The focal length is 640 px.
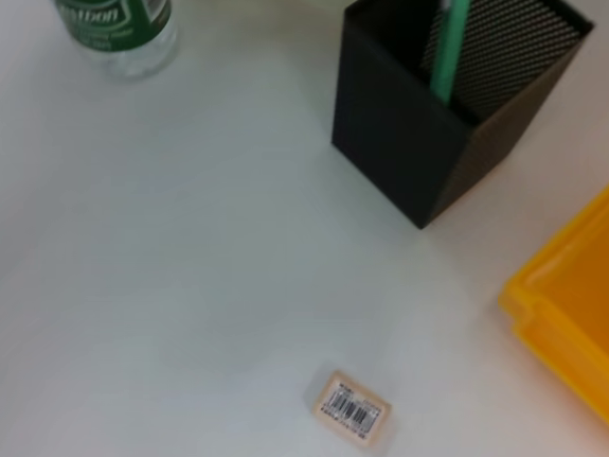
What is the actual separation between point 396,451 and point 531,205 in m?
0.148

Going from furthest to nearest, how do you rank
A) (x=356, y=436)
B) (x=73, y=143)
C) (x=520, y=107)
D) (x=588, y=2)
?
(x=588, y=2), (x=73, y=143), (x=356, y=436), (x=520, y=107)

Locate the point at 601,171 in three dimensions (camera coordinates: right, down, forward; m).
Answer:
(0.162, -0.031, 0.355)

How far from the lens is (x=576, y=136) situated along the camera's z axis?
36.3 cm

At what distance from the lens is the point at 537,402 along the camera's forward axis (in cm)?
31.0

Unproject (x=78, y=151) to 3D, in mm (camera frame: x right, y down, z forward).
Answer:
(-125, -43, 356)

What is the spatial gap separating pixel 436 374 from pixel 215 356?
0.357 feet

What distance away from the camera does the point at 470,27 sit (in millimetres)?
310

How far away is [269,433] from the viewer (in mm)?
304

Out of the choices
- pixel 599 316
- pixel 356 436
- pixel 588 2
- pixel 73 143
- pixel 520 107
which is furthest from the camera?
pixel 588 2

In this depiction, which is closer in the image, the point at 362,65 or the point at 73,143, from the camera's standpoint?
the point at 362,65

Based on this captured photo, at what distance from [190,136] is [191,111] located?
16 mm

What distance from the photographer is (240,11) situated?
1.287 ft

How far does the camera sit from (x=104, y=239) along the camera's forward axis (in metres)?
0.338

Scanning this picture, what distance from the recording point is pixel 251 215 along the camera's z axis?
344mm

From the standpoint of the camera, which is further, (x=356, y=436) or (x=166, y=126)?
(x=166, y=126)

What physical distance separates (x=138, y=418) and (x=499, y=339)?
0.180 meters

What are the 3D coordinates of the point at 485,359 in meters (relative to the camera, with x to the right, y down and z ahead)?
(0.089, 0.065, 0.317)

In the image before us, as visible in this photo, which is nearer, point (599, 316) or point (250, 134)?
point (599, 316)

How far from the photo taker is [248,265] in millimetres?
333

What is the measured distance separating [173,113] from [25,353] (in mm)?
149

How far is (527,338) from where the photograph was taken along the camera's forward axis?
28.7 centimetres

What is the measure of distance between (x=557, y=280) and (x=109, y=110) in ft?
0.851
